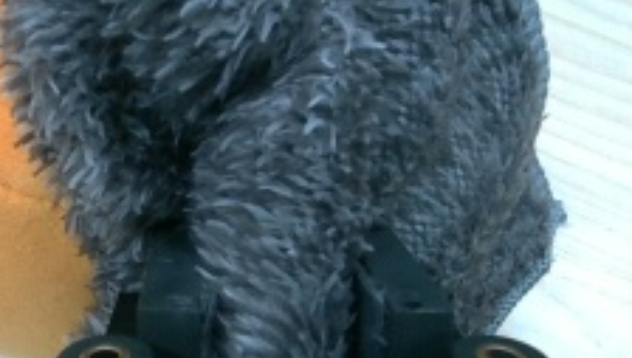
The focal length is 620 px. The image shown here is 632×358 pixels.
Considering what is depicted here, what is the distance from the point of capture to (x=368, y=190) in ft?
0.303

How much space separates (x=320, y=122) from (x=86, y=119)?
0.105ft

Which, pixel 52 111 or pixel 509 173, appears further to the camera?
pixel 509 173

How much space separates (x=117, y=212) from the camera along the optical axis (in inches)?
3.35

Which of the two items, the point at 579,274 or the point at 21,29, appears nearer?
the point at 21,29

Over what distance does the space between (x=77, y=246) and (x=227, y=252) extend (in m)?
0.027

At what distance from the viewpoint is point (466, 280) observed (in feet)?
0.391

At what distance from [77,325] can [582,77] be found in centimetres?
19.5

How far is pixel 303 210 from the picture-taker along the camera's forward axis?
0.083 meters

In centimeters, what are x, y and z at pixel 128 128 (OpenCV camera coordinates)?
(-2.7, -0.7, 8.4)

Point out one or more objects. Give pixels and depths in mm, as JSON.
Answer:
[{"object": "grey fuzzy fabric", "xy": [283, 52], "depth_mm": 86}]

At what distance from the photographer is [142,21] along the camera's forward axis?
0.079 m

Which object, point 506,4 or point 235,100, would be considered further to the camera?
point 506,4

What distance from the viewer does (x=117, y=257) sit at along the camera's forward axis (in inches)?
3.42

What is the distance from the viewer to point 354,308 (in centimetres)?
8.5

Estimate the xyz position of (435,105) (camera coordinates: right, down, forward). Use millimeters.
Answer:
(18, -11, 98)

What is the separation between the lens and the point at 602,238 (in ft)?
0.661

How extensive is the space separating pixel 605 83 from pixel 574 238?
0.209 feet
